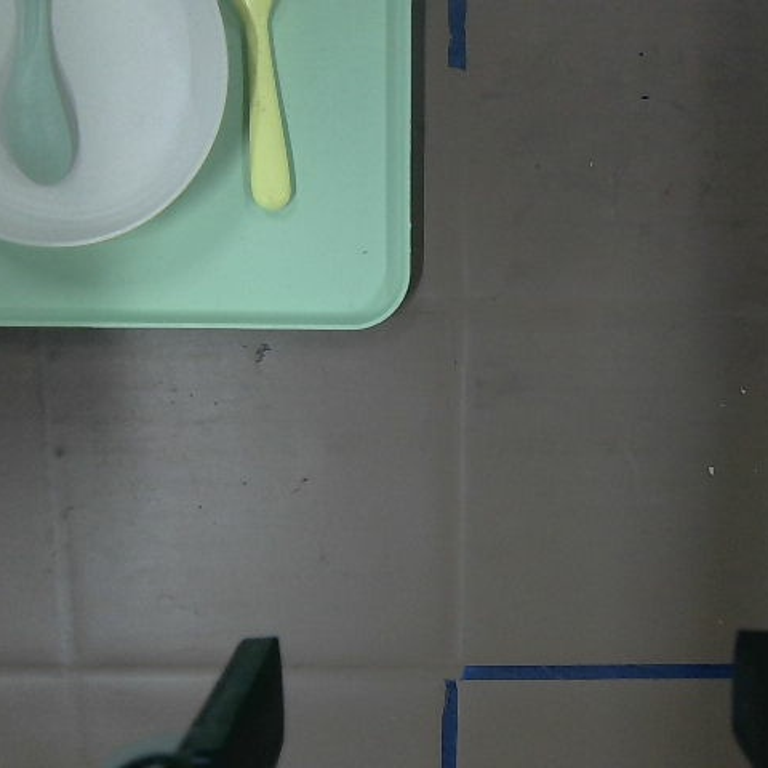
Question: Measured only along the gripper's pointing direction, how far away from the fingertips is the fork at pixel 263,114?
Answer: 27.7 cm.

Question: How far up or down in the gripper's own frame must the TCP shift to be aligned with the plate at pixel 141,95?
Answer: 19.7 cm up.

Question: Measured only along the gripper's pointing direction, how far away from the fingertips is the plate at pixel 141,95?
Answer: 27.9 cm.

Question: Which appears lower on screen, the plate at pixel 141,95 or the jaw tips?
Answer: The jaw tips.

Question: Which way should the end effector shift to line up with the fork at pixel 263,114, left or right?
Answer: Left.

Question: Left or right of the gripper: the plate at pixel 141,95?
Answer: Left.

